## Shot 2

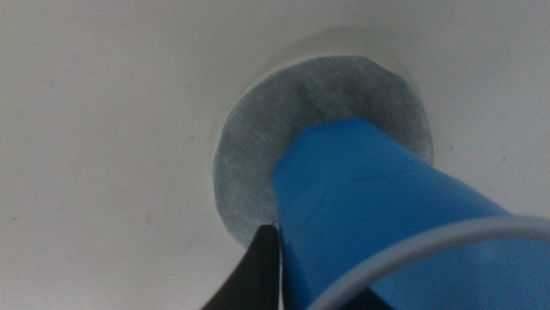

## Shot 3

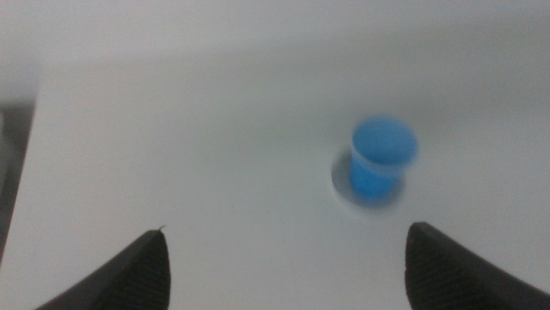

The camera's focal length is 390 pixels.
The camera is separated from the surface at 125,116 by 54.5 cm.
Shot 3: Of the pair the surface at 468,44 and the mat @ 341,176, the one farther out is the surface at 468,44.
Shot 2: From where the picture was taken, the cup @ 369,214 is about 15.1 cm away.
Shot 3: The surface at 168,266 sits 11.7 cm from the camera.
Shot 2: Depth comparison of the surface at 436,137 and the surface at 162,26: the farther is the surface at 436,137.
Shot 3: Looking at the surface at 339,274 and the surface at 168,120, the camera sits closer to the surface at 339,274.
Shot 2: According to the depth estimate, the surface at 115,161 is 14.9 cm from the camera.
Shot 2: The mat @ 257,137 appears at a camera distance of 15.3 cm.
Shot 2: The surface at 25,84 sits 13.4 cm from the camera.
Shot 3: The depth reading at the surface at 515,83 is 56.9 cm.
